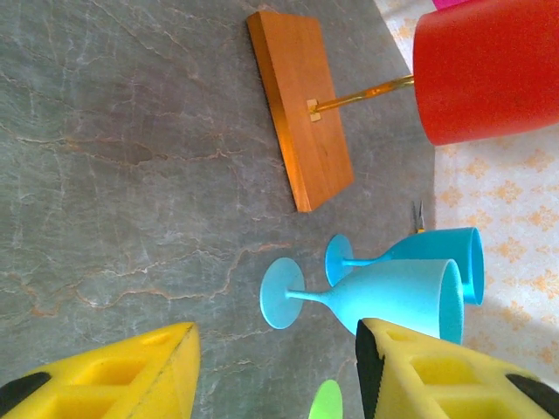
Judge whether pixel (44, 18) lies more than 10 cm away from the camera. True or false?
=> true
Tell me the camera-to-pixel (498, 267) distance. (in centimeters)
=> 76.6 cm
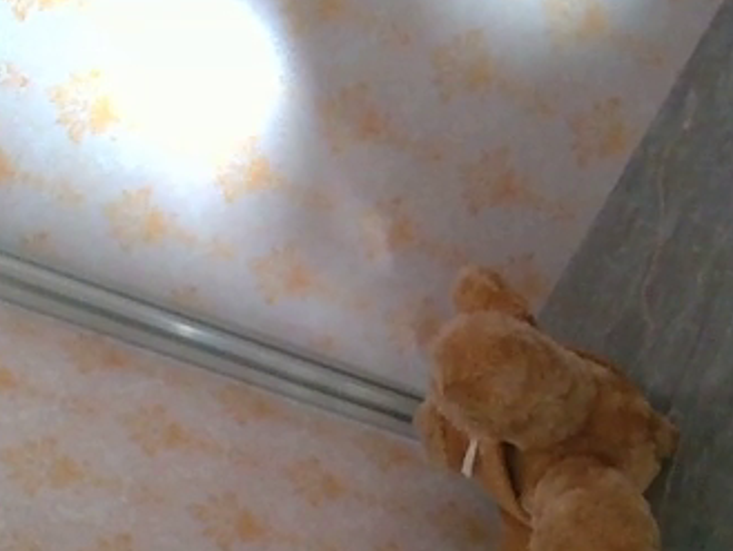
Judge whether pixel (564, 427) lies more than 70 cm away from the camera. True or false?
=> false
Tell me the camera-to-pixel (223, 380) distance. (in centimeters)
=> 73.4 cm
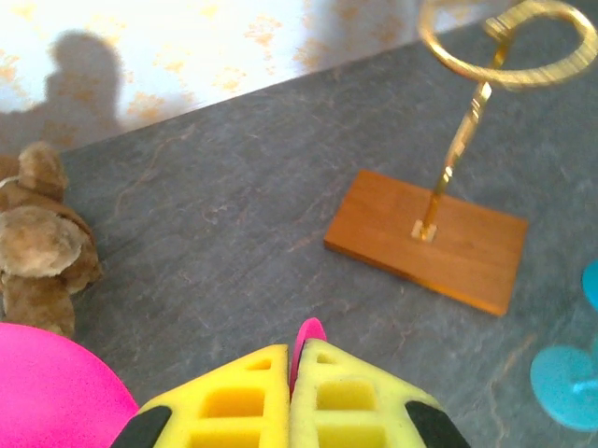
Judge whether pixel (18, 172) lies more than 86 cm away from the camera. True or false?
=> false
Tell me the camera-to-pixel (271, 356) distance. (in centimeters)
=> 8.3 cm
